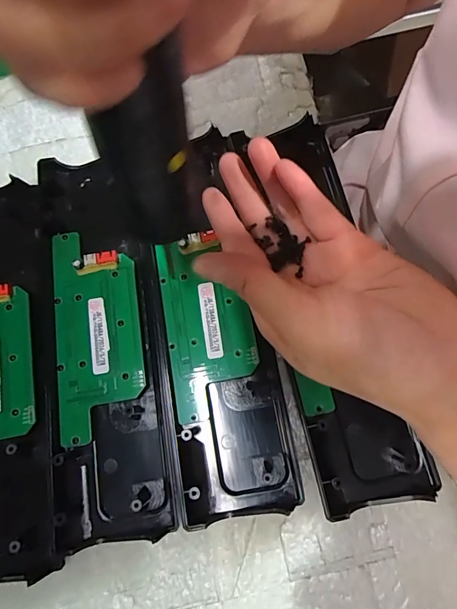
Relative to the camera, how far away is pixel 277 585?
218 mm

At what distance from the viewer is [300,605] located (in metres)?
0.215

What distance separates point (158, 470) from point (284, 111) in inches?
10.54

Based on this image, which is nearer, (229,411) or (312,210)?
(312,210)

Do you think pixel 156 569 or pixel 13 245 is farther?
pixel 13 245

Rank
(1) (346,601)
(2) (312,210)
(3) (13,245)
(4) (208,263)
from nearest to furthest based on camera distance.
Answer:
(4) (208,263) → (2) (312,210) → (1) (346,601) → (3) (13,245)

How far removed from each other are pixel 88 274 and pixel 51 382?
7.3 cm

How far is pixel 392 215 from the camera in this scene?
8.18 inches

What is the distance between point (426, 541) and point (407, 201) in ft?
0.615

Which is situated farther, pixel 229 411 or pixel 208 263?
pixel 229 411

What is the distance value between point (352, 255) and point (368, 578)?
7.11 inches

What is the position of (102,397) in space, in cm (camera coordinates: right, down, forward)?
(-7.7, 5.7, 23.8)

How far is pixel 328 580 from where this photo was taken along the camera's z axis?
0.217m

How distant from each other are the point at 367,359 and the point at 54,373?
190 mm

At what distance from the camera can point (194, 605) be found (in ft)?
0.716

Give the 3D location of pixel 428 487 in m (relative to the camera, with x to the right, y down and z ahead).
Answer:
(0.110, 0.101, 0.213)

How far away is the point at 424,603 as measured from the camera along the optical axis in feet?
0.693

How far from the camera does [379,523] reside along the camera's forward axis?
8.74 inches

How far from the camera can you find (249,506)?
0.223 meters

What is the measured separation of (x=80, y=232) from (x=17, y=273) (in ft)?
0.171

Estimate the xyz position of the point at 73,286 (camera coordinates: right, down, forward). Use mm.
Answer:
(-103, -12, 256)

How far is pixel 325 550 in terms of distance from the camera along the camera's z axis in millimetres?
221

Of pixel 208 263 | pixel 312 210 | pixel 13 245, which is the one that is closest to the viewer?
pixel 208 263
